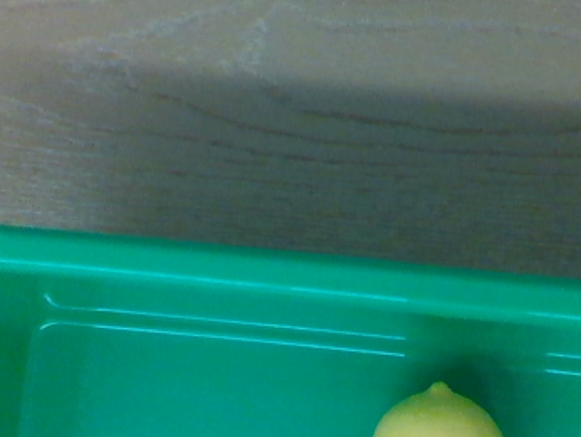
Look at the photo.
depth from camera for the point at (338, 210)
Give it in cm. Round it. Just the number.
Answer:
42
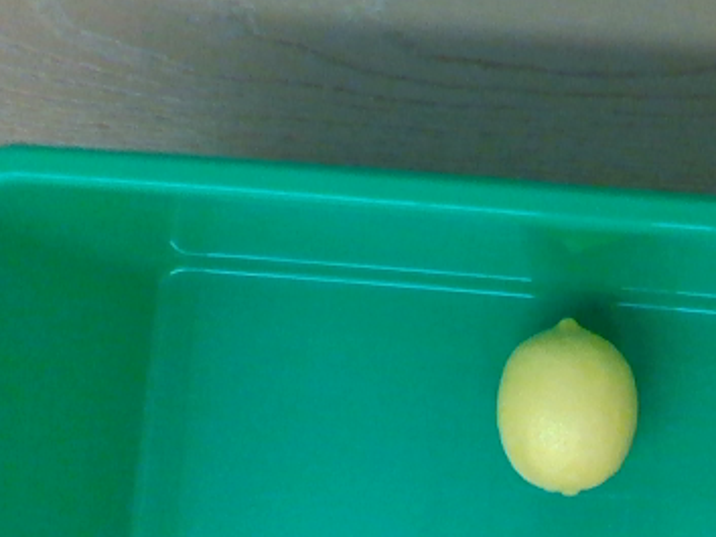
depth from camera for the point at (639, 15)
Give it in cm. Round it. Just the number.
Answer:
49
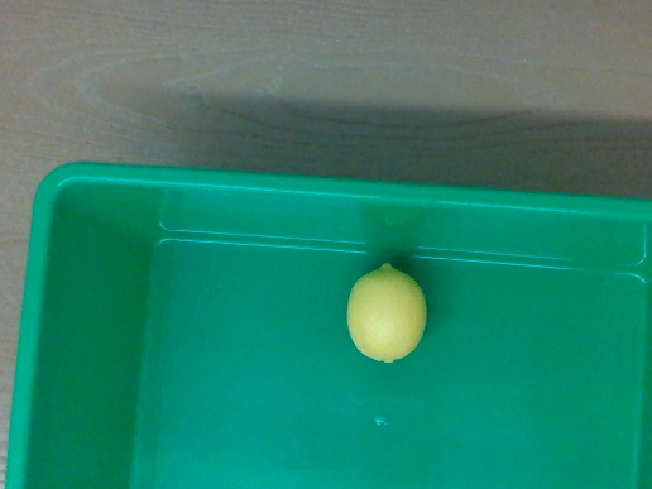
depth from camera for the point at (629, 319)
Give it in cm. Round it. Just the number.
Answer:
53
